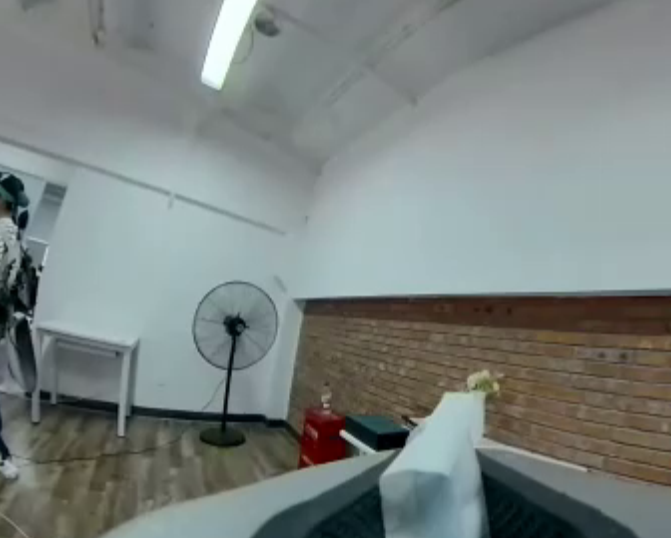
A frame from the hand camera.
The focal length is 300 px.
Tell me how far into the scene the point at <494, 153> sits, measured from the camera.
56.3 inches
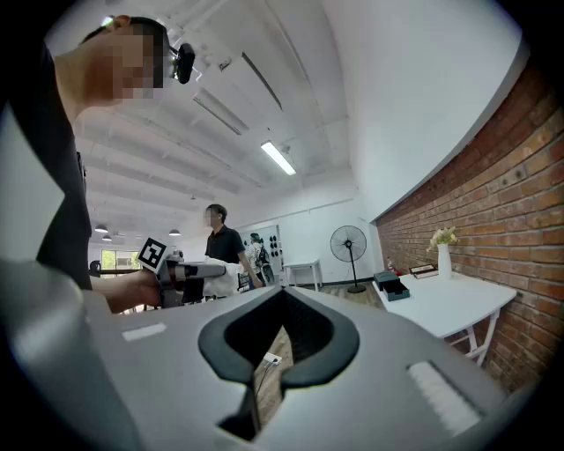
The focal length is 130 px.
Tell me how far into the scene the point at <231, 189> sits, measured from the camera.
184.4 inches
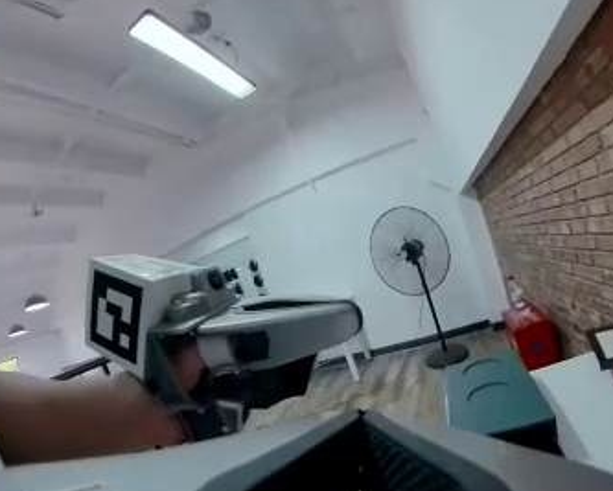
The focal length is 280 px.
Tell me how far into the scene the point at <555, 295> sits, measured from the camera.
40.9 inches
